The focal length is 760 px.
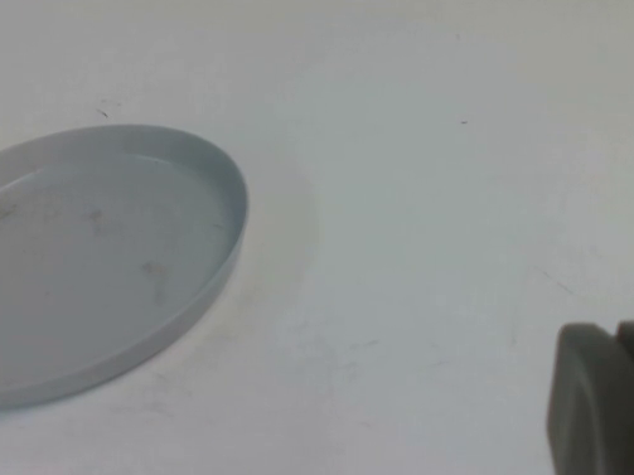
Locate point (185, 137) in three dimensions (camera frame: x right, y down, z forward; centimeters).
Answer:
(-7.1, -5.4, 41.4)

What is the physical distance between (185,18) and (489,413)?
392mm

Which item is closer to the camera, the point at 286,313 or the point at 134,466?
the point at 134,466

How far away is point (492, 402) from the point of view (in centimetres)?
28.4

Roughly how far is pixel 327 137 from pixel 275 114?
1.68 inches

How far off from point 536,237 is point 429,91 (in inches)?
5.45

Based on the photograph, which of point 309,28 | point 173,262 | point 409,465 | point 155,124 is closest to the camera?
point 409,465

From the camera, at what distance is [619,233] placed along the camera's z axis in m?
0.342

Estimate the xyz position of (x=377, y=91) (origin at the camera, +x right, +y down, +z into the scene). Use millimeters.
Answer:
(36, -87, 456)

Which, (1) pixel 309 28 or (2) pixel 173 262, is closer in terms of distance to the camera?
(2) pixel 173 262

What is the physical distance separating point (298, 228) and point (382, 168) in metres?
0.061

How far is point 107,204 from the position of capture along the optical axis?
1.313ft

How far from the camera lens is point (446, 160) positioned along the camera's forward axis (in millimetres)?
397

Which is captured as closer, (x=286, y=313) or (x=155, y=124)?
(x=286, y=313)

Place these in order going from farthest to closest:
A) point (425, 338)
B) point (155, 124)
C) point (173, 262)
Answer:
point (155, 124) > point (173, 262) > point (425, 338)

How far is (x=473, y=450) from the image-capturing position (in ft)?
0.885

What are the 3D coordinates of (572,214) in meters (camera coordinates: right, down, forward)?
(0.119, -0.011, 0.356)

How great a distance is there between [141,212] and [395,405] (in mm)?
175

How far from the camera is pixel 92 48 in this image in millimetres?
538

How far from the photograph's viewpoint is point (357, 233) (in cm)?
36.2

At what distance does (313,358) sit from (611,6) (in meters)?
0.338

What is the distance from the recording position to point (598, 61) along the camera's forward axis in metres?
0.453

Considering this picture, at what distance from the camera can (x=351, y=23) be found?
526 millimetres
